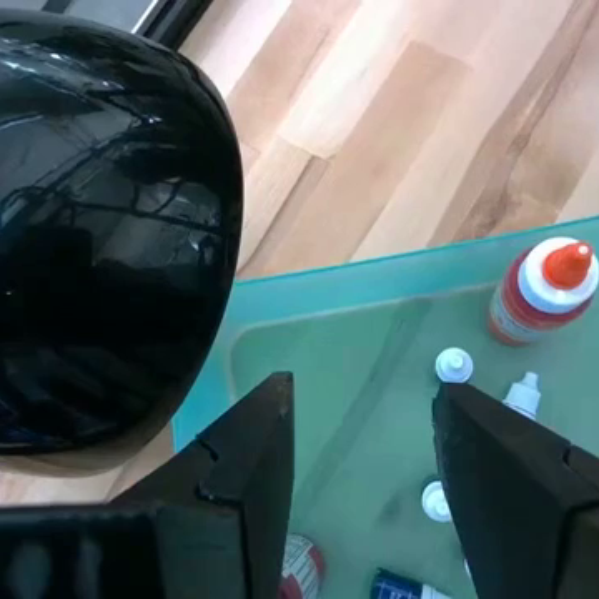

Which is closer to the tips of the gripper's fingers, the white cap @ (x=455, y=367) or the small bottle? The small bottle
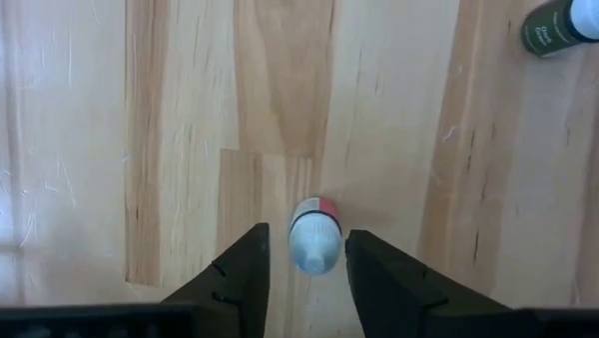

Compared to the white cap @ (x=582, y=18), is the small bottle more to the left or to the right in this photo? Left
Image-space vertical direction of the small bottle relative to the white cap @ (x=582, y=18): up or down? Down
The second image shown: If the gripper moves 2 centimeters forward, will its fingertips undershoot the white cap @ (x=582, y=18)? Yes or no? No
